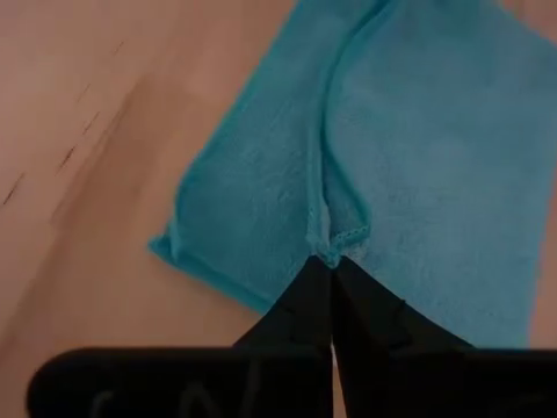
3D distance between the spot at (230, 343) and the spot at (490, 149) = 165mm.
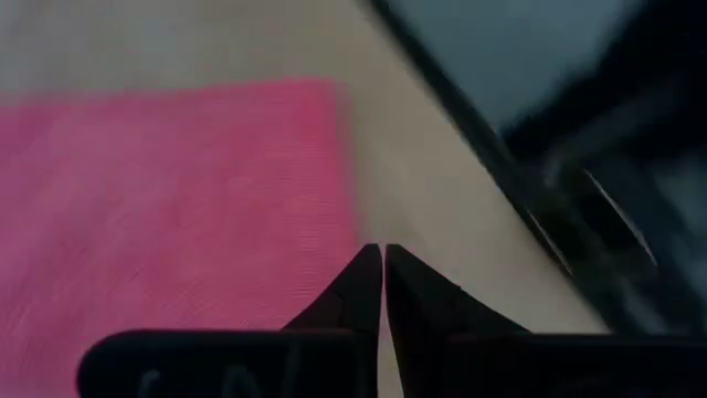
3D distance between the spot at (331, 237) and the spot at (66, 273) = 123mm.
